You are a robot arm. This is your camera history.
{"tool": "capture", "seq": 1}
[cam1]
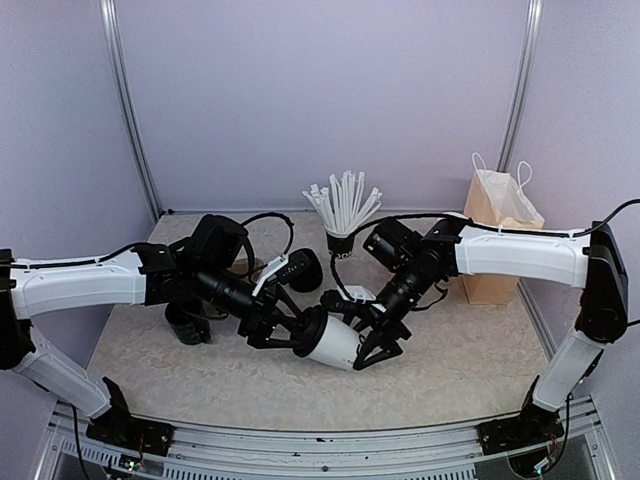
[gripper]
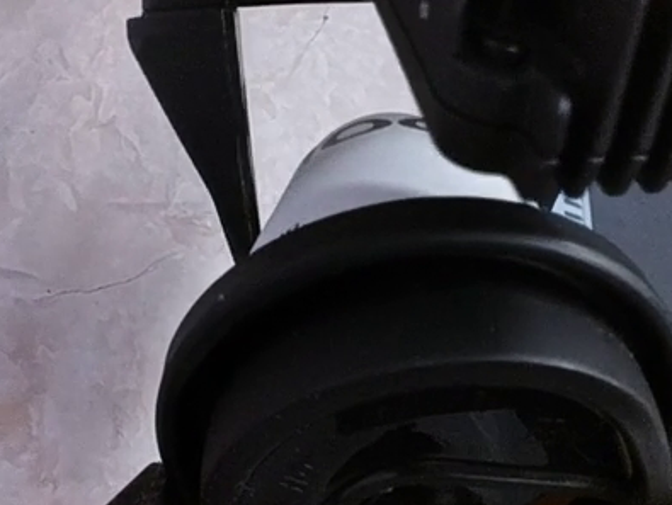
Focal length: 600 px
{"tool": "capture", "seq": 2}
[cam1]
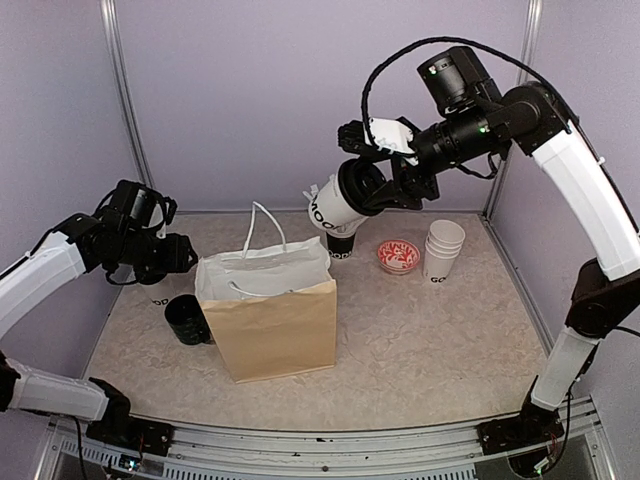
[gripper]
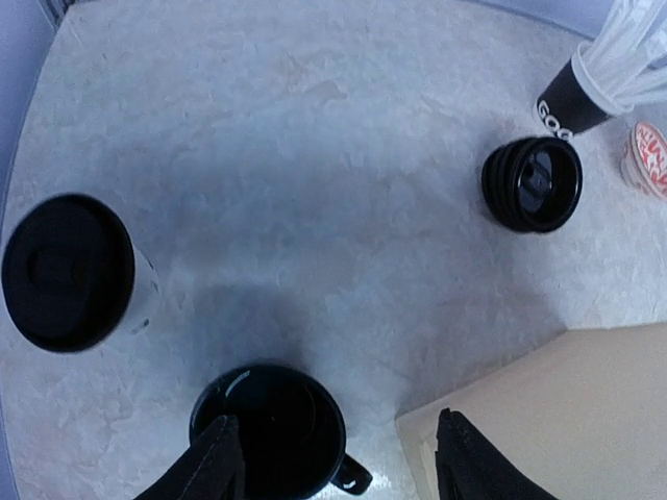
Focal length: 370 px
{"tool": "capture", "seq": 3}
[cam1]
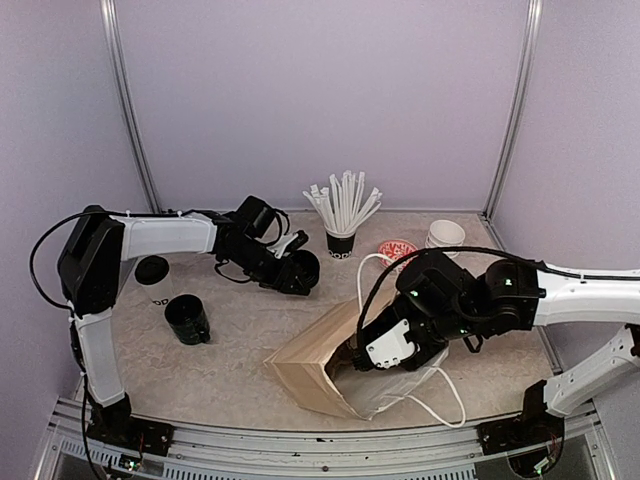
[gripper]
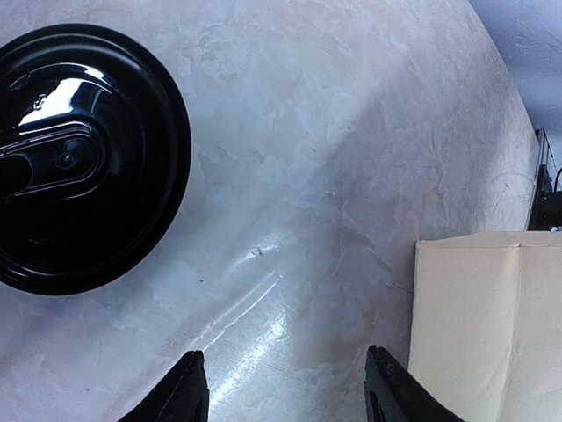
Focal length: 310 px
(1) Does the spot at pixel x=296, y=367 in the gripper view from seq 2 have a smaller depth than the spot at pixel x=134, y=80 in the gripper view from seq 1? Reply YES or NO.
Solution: YES
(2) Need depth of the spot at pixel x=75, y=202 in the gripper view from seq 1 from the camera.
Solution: 11.3 inches
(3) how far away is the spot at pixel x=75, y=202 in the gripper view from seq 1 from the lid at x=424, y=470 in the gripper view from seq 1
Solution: 10.4 inches
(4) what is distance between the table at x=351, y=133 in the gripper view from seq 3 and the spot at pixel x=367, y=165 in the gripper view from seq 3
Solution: 1.0 inches
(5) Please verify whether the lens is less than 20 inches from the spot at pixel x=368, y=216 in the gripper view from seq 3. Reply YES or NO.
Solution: YES
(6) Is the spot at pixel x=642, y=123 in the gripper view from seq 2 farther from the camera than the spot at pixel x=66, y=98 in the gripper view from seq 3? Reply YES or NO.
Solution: YES
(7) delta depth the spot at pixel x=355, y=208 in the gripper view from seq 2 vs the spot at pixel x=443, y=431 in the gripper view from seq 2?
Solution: 9.1 inches
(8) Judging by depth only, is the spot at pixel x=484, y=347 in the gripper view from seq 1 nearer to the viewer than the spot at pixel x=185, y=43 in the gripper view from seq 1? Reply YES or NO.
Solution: YES
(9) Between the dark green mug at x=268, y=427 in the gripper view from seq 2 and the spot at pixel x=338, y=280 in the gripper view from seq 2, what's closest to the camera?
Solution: the dark green mug at x=268, y=427 in the gripper view from seq 2
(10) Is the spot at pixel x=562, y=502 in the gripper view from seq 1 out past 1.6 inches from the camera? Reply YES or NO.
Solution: YES
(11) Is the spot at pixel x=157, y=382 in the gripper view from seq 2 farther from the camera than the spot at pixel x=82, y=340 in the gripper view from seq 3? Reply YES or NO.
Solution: YES
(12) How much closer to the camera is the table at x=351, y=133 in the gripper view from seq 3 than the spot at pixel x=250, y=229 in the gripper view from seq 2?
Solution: 3.3 inches
